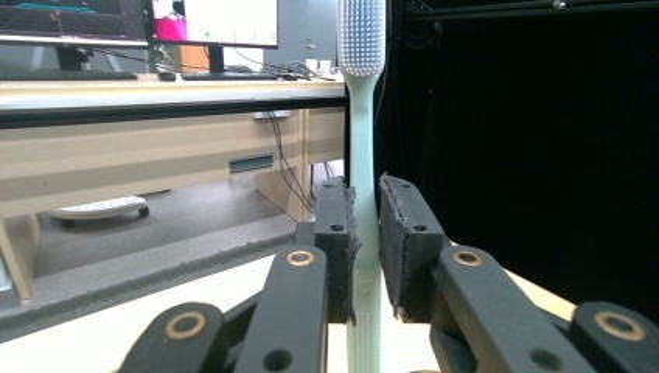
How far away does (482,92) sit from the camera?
121.5 cm

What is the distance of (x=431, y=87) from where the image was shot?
4.616 feet

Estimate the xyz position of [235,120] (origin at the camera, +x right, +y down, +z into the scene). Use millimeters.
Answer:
(-409, -290, 1489)

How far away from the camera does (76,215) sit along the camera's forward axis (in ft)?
5.667

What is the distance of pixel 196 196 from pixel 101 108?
1292 mm

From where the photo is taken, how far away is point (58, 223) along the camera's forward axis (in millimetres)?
1797

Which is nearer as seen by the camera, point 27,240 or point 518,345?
point 518,345

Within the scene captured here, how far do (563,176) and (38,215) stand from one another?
248.5 centimetres

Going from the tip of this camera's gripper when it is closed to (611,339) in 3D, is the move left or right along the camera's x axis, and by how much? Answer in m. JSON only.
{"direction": "right", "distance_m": 0.034}

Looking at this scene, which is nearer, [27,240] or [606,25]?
[606,25]

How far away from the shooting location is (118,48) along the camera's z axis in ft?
5.039

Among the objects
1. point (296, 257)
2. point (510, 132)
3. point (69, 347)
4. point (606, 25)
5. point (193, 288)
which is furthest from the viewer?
point (510, 132)

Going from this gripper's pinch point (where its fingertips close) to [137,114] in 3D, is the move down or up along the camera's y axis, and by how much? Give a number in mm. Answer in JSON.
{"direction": "up", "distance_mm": 221}

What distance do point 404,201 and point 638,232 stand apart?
116.7cm

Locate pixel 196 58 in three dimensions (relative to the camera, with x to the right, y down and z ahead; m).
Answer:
(-0.685, -0.666, 1.748)

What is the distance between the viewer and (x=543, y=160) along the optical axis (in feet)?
3.538

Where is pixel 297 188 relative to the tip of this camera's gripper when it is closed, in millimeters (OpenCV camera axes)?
(-175, 10, 1720)

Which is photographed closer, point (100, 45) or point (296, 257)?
point (296, 257)

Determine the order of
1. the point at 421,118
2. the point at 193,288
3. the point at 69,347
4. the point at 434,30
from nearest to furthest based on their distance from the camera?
the point at 69,347 → the point at 193,288 → the point at 434,30 → the point at 421,118

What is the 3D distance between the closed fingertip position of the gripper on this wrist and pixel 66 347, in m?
0.373

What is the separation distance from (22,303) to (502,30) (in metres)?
1.949

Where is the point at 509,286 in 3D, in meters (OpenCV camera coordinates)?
(0.034, 0.019, 0.063)

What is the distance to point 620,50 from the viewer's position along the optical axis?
2.854 feet

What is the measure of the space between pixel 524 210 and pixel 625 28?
0.581 meters

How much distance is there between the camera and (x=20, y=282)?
121.8cm

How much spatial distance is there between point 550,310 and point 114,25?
1.841m

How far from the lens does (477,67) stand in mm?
1210
